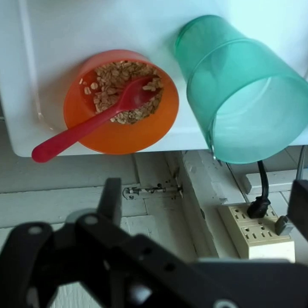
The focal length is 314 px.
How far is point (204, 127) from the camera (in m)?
0.246
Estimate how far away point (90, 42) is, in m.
0.315
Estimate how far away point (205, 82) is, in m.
0.249
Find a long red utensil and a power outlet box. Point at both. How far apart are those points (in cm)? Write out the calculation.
Long red utensil: at (82, 129), depth ≈ 32.1 cm
Power outlet box: at (260, 233), depth ≈ 49.7 cm
Difference in the image plane ≈ 28.8 cm
Depth difference = 49.7 - 32.1 = 17.6 cm
Straight-line distance = sqrt(difference in the image plane^2 + depth difference^2) = sqrt(28.8^2 + 17.6^2) = 33.8 cm
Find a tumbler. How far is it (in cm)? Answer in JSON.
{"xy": [236, 81], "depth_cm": 22.1}
